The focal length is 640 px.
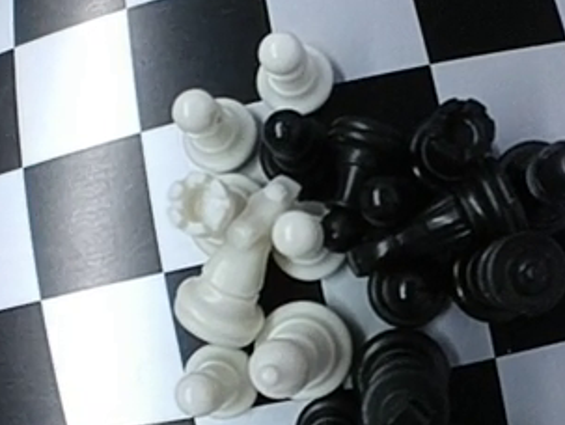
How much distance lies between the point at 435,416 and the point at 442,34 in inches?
3.26

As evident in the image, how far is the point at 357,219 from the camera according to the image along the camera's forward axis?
0.114m

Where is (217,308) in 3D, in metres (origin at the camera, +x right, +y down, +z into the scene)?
(-0.012, 0.017, 0.116)

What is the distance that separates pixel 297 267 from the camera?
124mm

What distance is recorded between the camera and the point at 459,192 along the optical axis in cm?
10.8

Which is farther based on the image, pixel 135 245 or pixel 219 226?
pixel 135 245

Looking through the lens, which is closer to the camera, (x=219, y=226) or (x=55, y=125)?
(x=219, y=226)

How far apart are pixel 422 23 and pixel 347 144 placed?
3.8 cm

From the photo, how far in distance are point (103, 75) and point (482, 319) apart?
0.099 metres

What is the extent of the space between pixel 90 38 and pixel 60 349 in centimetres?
7.2

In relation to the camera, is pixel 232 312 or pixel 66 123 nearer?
pixel 232 312

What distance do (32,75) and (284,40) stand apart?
7.1 centimetres

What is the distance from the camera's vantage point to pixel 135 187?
0.455 ft

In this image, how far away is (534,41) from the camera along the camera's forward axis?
0.128m

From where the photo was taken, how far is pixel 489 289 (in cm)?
9.1

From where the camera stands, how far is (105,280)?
13.8cm

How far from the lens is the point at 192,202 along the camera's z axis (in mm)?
109

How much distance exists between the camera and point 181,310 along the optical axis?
0.388 ft

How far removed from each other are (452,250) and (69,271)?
0.275ft

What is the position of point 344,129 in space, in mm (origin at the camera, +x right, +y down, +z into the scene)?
(11, -15, 116)

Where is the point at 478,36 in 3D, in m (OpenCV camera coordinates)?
(0.041, -0.038, 0.130)
